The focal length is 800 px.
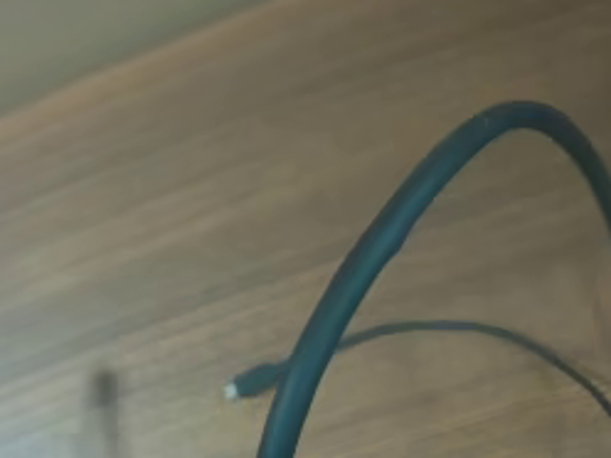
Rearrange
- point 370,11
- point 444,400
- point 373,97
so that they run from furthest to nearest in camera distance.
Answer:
point 370,11 > point 373,97 > point 444,400

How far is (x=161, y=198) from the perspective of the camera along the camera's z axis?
1.804ft

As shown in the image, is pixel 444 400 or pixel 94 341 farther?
pixel 94 341

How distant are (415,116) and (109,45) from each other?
10.15 inches

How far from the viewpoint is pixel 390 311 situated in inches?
18.27

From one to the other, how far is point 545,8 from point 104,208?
12.86 inches

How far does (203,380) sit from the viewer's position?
1.566 feet

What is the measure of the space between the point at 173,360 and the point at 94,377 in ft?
0.18

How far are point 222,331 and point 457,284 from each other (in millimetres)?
143

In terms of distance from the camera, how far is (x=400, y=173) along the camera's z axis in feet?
1.65

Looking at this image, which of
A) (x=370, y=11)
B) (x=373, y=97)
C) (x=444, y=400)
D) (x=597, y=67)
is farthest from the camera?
(x=370, y=11)

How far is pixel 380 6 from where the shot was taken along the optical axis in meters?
0.57

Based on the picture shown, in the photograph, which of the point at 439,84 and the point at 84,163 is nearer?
the point at 439,84

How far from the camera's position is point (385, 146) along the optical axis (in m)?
0.52

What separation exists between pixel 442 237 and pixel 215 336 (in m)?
0.15

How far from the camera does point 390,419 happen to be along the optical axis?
0.43m

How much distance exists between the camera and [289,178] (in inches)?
20.73

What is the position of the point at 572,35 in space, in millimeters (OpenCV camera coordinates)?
(169, -122, 516)

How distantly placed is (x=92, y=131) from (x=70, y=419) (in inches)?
8.72

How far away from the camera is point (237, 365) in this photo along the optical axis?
0.47 metres

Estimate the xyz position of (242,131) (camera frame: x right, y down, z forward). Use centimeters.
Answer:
(-4.4, -6.7, 55.7)

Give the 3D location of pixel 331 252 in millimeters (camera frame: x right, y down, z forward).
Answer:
(15, 15, 493)

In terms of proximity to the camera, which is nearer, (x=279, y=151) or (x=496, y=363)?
(x=496, y=363)
